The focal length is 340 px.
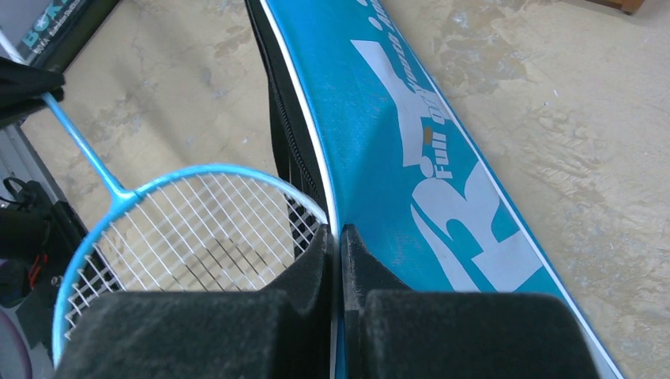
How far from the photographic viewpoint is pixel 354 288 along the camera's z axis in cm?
7.9

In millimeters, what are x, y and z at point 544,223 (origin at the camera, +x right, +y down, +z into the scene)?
(162, 23, 272)

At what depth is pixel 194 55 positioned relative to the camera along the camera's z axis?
468 millimetres

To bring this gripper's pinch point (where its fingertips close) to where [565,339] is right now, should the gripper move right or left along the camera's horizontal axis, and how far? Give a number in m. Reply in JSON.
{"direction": "right", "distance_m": 0.022}

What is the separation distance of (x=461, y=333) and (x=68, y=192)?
0.605 m

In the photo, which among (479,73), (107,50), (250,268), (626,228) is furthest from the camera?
(107,50)

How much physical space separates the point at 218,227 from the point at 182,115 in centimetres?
16.9

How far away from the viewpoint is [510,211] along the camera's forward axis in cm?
27.2

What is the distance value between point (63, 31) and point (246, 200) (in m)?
0.460

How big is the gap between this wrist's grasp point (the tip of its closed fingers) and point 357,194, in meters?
0.018

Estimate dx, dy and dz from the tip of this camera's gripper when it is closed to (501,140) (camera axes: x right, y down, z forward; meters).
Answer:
(0.142, -0.064, 0.151)

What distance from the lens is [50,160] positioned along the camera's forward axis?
1.703ft

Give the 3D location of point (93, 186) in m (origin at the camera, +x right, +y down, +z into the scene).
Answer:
(-0.342, -0.012, 0.469)

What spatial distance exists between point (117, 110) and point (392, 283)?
0.552 meters

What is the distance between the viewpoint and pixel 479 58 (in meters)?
0.327

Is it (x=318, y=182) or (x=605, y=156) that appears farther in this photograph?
(x=605, y=156)

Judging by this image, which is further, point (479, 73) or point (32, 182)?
point (32, 182)

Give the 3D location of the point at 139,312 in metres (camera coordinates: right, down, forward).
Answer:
(-0.019, 0.011, 0.033)

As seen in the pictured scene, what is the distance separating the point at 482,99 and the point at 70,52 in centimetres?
64.3

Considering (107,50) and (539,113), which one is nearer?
(539,113)

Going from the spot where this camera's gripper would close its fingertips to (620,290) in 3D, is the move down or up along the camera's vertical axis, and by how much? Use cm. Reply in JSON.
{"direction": "down", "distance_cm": 5.3}

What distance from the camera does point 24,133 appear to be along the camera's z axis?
56.6cm

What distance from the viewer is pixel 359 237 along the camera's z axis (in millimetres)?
123

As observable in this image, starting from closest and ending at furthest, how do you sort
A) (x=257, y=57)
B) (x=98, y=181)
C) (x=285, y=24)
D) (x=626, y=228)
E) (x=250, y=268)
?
(x=285, y=24), (x=626, y=228), (x=250, y=268), (x=257, y=57), (x=98, y=181)

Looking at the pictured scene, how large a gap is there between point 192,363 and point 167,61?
0.552m

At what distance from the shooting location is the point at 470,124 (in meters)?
0.313

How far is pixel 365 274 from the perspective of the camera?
0.089 m
